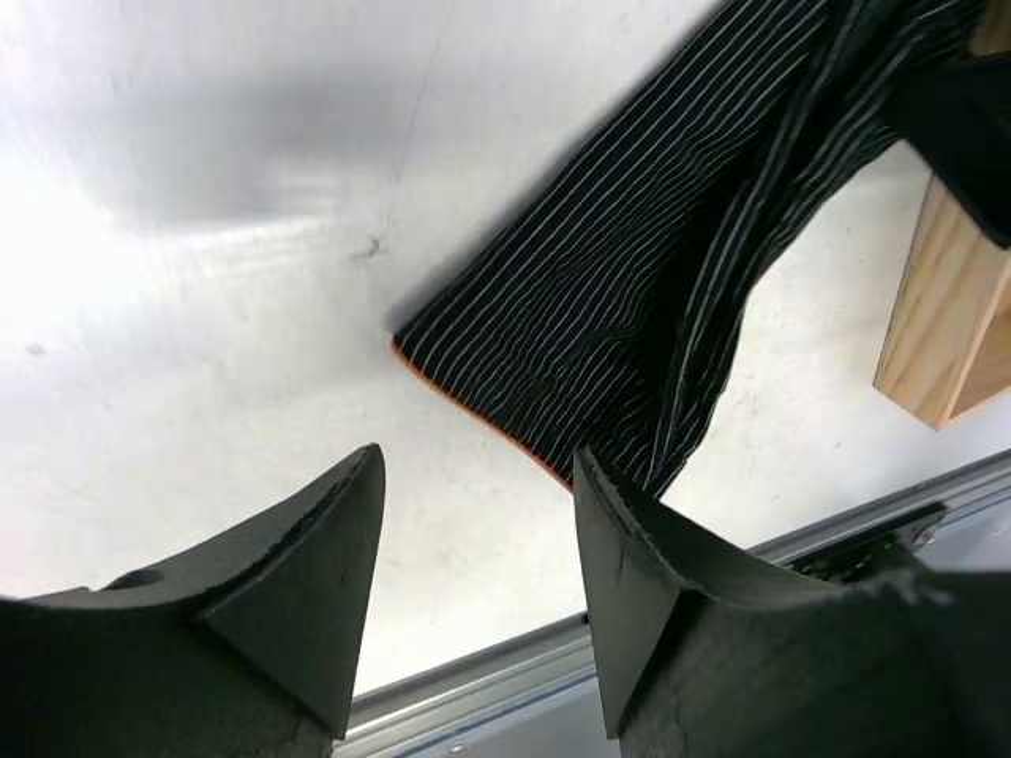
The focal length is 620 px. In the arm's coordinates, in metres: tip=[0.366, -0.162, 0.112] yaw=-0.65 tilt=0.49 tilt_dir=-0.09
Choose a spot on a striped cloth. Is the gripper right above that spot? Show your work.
Striped cloth: at (588, 330)
Spot straight below the gripper: (379, 286)
Gap right in the picture ≈ 0.083 m
Gap up in the picture ≈ -0.033 m
Picture right, in the arm's axes = (cos(yaw), sin(yaw)) = (cos(-0.65), sin(-0.65)) = (0.796, -0.605)
Picture up, in the arm's axes = (-sin(yaw), cos(yaw)) = (0.605, 0.796)
Move = gap right · picture right + gap up · picture up = 0.083 · (0.796, -0.605) + (-0.033) · (0.605, 0.796) = (0.046, -0.076) m
New position = tip + move = (0.366, -0.162) + (0.046, -0.076) = (0.412, -0.238) m
Length of the move = √(0.046² + (-0.076)²) = 0.089 m
Lined up (within 0.02 m)? 0.089 ≥ 0.02, so no
